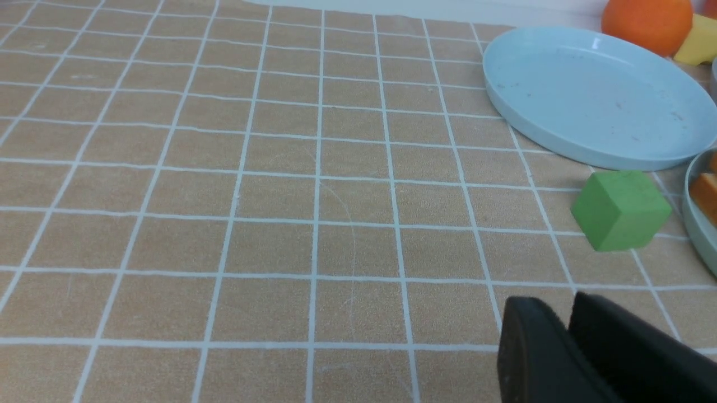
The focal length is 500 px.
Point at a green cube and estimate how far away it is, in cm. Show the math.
Pixel: (619, 210)
Edges: (592, 173), (645, 244)
Size in the image = sqrt((645 - 592)^2 + (244 - 173)^2) = 89 px
Physical size ≈ 5.3 cm
Depth = focal length * physical size / size in the image = 500 * 5.3 / 89 = 29.8 cm
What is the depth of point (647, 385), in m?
0.087
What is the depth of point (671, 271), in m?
0.293
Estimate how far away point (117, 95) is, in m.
0.342
